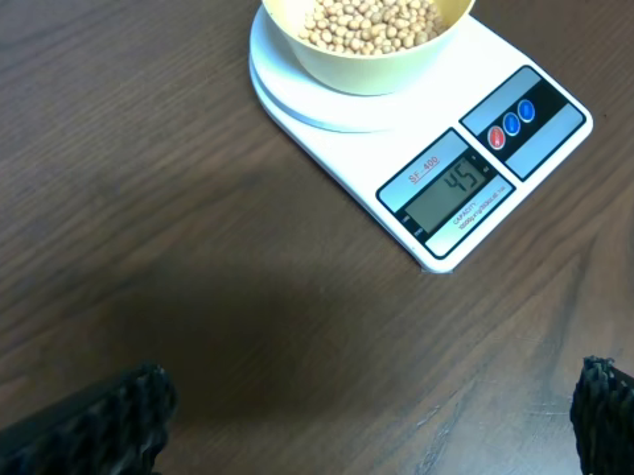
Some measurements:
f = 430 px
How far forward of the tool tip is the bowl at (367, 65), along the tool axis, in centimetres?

Approximately 15.8 centimetres.

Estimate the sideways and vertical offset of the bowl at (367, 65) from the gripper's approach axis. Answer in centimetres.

Left 0.4 centimetres, then up 5.6 centimetres.

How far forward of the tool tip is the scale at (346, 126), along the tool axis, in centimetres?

Approximately 18.7 centimetres.

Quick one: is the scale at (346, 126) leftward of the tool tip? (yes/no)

yes

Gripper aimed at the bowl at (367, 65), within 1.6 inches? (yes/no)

no

